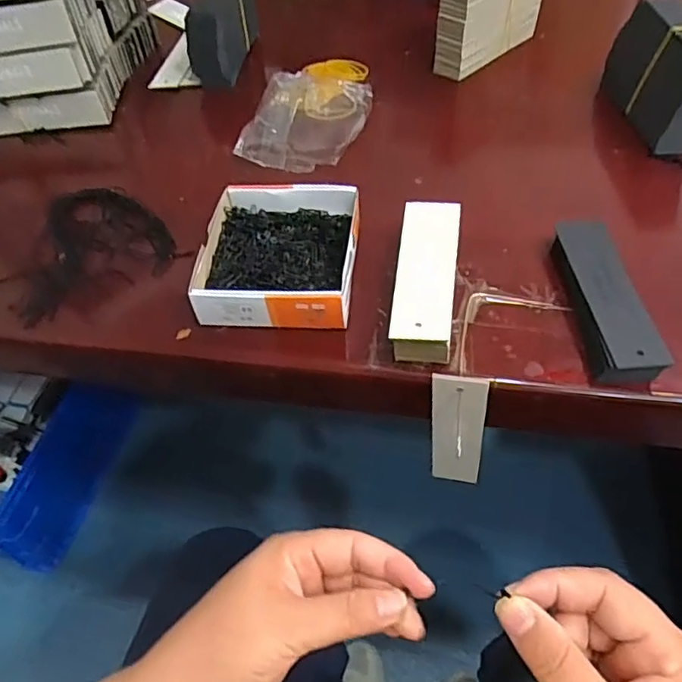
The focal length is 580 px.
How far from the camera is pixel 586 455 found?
1029mm

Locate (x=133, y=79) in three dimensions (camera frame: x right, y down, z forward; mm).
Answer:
(-212, -268, 597)

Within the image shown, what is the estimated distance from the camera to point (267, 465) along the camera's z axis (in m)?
1.14

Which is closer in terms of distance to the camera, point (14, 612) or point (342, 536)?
point (342, 536)

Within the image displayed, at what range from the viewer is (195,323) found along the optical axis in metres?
0.38

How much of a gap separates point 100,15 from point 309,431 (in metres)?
0.78

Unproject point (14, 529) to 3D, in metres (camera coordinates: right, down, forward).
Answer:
(-0.514, 0.296, 0.917)

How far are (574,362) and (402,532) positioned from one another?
779 mm

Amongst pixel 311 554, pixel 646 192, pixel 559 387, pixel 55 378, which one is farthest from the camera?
pixel 55 378

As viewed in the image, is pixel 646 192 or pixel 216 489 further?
pixel 216 489

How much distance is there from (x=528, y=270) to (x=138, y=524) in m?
0.93

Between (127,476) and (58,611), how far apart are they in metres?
0.25

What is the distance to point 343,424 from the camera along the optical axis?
114.0cm

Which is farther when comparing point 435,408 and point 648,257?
point 648,257

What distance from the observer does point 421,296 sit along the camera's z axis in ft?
1.18

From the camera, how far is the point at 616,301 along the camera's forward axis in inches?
13.89

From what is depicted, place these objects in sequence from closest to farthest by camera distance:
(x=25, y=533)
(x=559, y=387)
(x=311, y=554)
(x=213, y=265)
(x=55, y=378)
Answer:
(x=311, y=554)
(x=559, y=387)
(x=213, y=265)
(x=25, y=533)
(x=55, y=378)

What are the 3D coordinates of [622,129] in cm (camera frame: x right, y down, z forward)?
(25.0, -18.8, 51.9)

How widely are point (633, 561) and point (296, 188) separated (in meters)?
0.93

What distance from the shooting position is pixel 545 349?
0.35 m

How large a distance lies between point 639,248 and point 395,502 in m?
0.68

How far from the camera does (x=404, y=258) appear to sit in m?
0.38

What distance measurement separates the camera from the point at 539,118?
618mm
